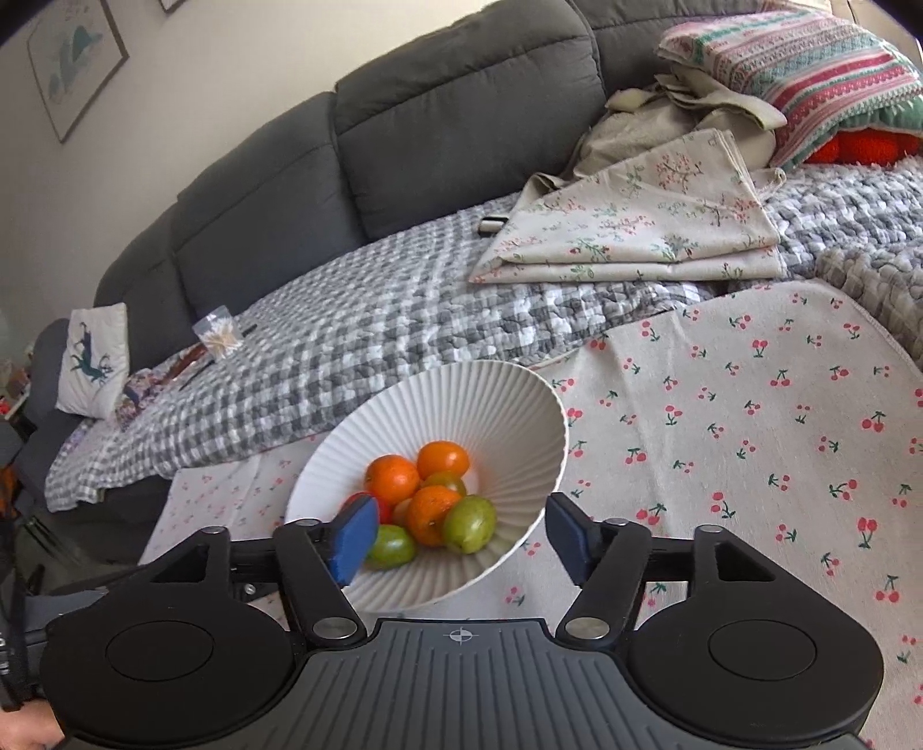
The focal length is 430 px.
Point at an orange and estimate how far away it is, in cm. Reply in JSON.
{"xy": [431, 503], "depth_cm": 24.5}
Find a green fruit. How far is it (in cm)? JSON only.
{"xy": [469, 524], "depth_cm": 22.0}
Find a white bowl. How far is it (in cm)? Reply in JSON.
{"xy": [498, 409], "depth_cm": 31.6}
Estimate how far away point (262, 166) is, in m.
0.847
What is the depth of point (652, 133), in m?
0.448
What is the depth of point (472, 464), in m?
0.311
